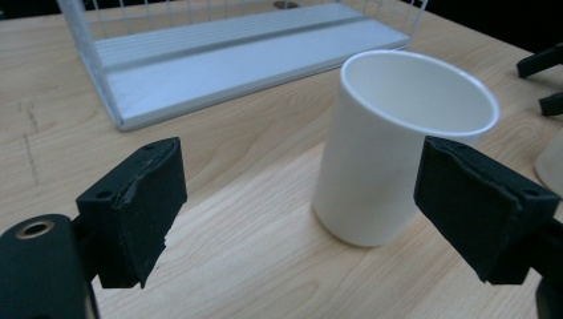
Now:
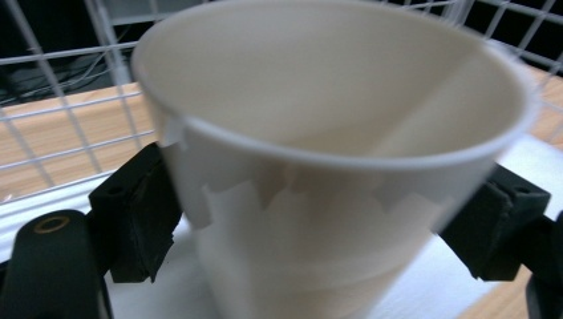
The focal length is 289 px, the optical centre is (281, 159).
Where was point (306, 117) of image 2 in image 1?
out of view
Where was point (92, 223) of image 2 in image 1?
on the gripper
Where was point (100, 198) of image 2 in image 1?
on the gripper
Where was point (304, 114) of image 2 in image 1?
out of view
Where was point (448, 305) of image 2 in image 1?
[322, 59]
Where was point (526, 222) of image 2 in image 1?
on the gripper
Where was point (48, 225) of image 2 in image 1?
on the gripper
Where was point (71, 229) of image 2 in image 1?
on the gripper
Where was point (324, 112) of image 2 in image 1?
out of view
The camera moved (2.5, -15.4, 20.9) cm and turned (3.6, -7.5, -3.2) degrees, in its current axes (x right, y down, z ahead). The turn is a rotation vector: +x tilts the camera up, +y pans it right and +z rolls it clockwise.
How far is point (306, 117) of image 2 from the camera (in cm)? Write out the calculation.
In image 1: out of view, so can't triangulate
Depth ≈ 11.8 cm
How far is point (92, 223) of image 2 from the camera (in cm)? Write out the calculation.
In image 1: it moves with the camera, so can't triangulate
Depth ≈ 6.8 cm
